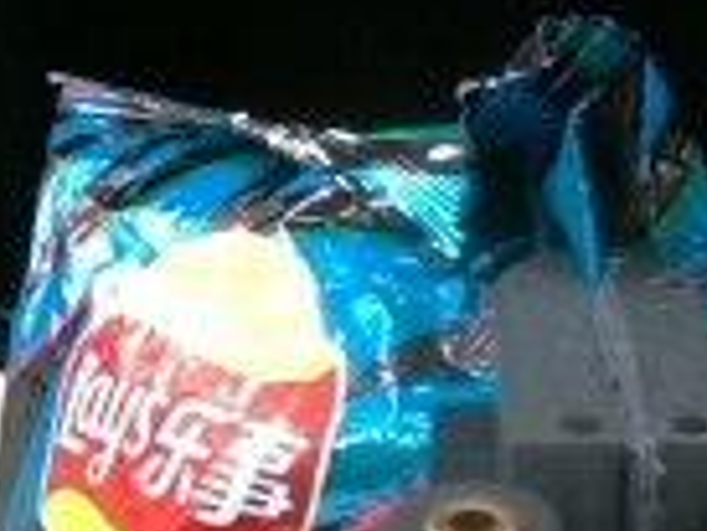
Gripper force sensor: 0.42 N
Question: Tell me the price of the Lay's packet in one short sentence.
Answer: I can't tell the packet's price from the photo.

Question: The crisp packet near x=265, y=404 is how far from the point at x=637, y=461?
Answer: About 6.0 centimeters.

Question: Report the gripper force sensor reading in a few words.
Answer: 0.42 N

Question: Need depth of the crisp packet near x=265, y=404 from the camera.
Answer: About 13.5 centimeters.

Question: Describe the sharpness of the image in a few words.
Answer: Blurry and low resolution

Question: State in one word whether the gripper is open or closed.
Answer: Closed

